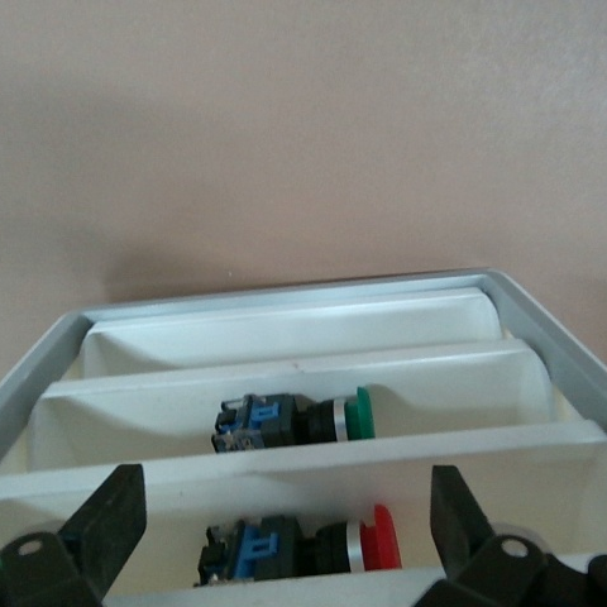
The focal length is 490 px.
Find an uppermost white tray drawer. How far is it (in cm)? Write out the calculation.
Position in the image: (290, 331)
Opposite edges: (81, 351), (497, 312)
Apparent size = √((497 - 81)² + (351 - 312)²) = 418 px
Physical size ≈ 25.3 cm
Depth = focal length × physical size / apparent size = 490 × 25.3 / 418 = 29.7 cm
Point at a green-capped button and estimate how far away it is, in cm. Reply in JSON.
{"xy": [295, 421], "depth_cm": 24.0}
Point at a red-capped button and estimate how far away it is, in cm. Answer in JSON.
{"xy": [302, 546], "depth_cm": 19.1}
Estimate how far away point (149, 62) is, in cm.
26.6
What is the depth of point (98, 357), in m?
0.303
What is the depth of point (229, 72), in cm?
26.9
